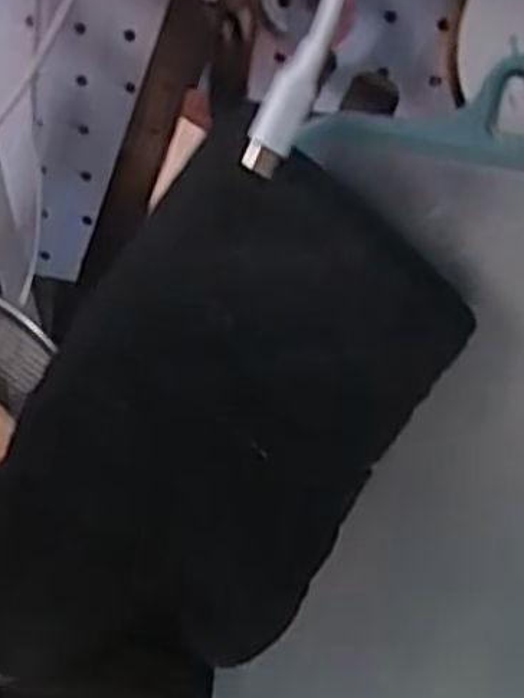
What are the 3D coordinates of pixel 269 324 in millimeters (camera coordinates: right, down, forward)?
(3, -8, 322)

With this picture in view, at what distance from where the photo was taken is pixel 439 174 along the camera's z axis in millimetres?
359

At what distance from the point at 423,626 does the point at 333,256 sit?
0.19 meters

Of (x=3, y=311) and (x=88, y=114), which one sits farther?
(x=88, y=114)

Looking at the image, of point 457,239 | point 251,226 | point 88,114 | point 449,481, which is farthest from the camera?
point 88,114

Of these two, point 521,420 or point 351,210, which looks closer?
point 351,210

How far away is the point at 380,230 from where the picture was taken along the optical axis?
1.072ft

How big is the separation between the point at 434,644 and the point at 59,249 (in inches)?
11.62

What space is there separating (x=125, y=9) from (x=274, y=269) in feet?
0.75

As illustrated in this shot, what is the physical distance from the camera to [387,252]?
0.33m

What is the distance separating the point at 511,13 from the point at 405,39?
0.10 m

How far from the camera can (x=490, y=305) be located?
375mm

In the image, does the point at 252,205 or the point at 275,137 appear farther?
the point at 252,205

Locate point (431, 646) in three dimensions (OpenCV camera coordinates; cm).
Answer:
(7.5, 13.2, 43.5)

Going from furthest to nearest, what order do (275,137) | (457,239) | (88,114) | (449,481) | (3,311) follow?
(88,114)
(3,311)
(449,481)
(457,239)
(275,137)

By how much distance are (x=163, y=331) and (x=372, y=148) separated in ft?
0.34

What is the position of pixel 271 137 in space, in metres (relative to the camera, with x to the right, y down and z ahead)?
(0.003, -0.053, 0.261)

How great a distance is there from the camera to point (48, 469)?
1.157 ft

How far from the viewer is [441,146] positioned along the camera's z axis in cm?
35.8

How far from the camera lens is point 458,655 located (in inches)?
17.08

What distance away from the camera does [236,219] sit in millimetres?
320

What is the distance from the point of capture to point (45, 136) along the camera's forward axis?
0.54m

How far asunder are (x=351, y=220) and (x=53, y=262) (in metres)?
0.29
